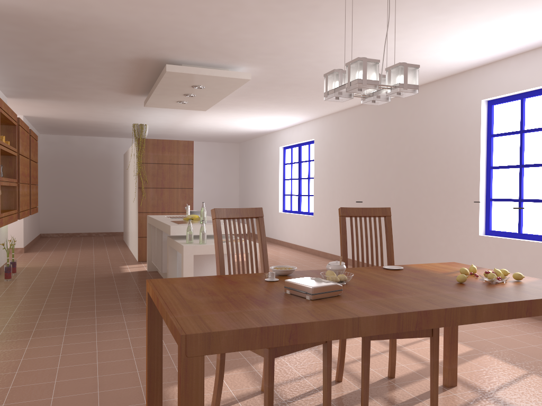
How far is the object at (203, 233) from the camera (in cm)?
451.8
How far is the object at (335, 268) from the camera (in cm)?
227.0
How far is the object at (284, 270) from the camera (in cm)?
233.4
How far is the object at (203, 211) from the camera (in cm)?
513.3
